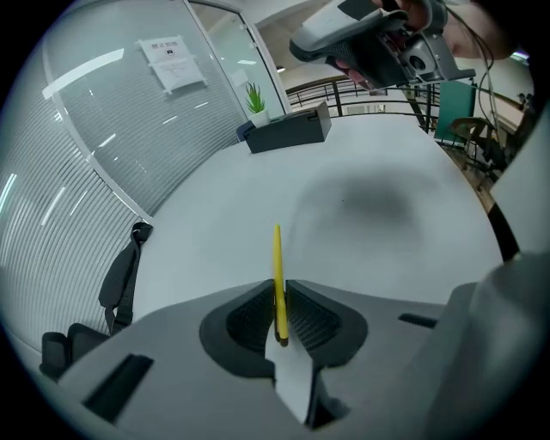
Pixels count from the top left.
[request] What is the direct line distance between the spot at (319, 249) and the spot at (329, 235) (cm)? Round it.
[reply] 2 centimetres
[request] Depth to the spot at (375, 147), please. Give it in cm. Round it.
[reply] 20 centimetres
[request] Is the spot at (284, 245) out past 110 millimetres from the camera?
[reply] Yes
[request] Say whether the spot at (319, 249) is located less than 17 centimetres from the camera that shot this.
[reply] Yes
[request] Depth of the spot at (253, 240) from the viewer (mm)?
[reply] 173 millimetres
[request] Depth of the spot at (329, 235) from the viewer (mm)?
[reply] 137 millimetres
